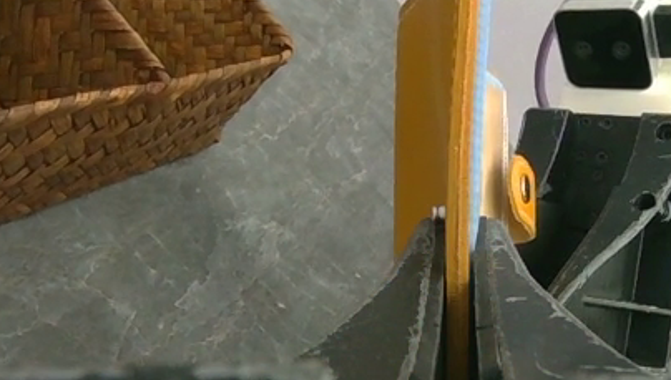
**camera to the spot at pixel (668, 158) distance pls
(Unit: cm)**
Approximately 25.6 centimetres.

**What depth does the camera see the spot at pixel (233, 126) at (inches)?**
About 18.0 inches.

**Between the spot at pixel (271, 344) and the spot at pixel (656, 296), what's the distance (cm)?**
approx 18.8 centimetres

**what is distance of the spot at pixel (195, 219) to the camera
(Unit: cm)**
The spot at pixel (195, 219) sits about 38.6 centimetres away.

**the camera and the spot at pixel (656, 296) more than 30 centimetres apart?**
No.

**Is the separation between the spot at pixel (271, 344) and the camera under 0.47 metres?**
Yes.

